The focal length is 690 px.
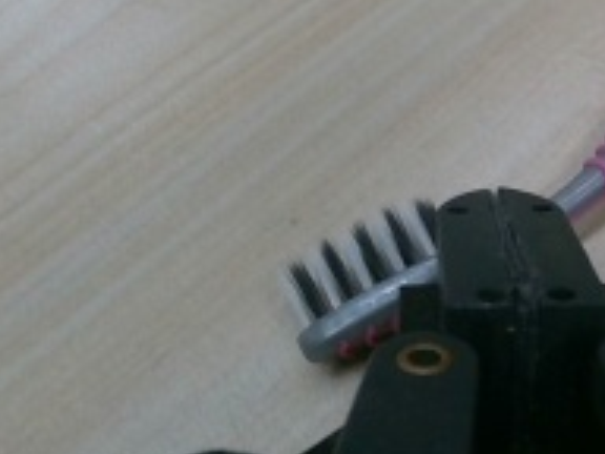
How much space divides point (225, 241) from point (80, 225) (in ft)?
0.093

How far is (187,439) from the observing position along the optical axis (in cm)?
11.7

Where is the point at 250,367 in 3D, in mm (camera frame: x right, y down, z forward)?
(-8, 23, 118)

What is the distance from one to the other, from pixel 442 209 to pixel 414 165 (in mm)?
31

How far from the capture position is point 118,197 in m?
0.138

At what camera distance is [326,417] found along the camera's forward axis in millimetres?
112

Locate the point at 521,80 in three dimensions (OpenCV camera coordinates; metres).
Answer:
(0.042, -0.029, 0.127)

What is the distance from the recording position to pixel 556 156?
0.119 metres

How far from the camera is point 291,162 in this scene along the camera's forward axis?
13.2 centimetres

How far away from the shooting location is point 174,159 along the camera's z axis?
13.8cm

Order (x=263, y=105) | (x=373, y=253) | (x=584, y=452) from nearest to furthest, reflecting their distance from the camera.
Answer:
(x=584, y=452)
(x=373, y=253)
(x=263, y=105)

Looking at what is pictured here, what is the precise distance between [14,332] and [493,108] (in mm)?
94

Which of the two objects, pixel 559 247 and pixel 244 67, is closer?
pixel 559 247

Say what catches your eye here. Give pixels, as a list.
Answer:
- bristles [363,272]

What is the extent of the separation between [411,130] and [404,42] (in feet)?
0.069

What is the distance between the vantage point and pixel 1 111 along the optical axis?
15.2 centimetres

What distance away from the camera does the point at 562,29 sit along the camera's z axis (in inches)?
5.09

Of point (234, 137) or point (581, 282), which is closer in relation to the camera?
point (581, 282)
